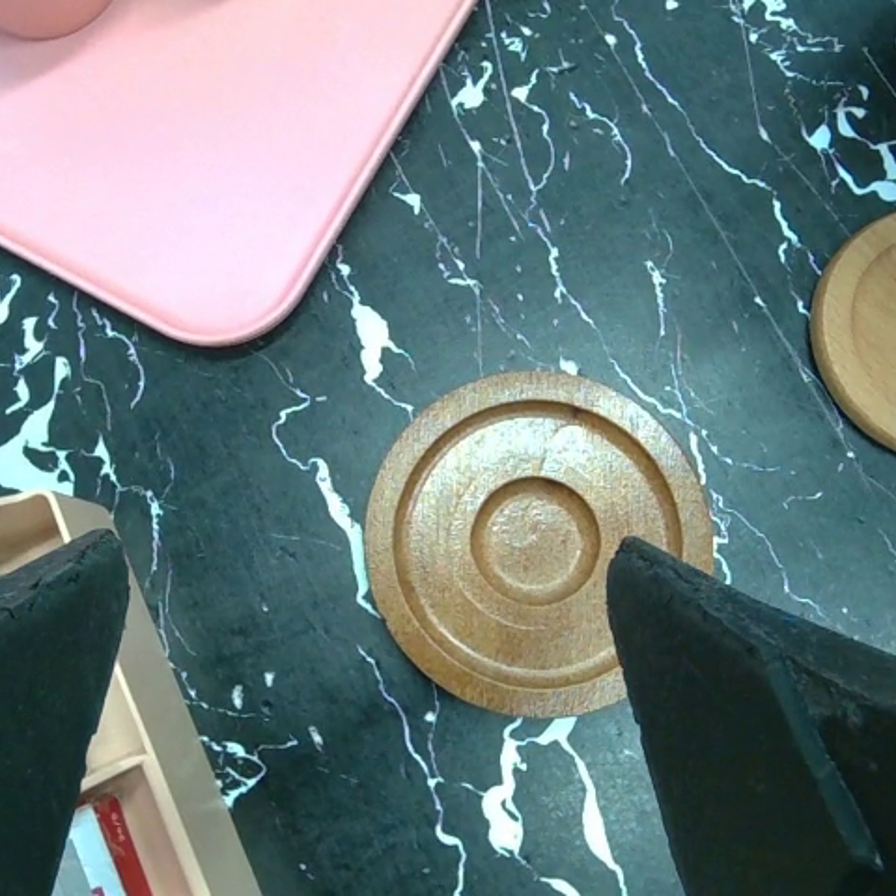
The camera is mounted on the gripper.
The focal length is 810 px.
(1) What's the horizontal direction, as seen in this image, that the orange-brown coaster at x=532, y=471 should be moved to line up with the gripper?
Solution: Left.
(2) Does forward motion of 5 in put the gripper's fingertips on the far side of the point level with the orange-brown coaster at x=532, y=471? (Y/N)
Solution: Y.
